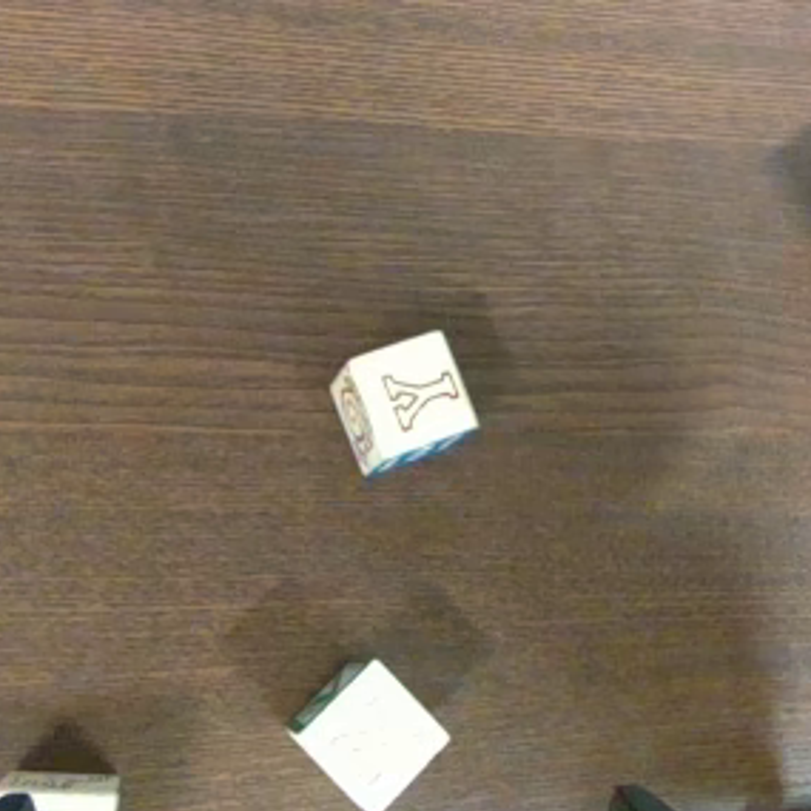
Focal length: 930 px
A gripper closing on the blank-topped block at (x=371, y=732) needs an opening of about 3.5 cm.
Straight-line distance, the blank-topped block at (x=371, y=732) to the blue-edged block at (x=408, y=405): 9.1 cm.
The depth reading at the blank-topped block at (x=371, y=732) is 24.6 cm.
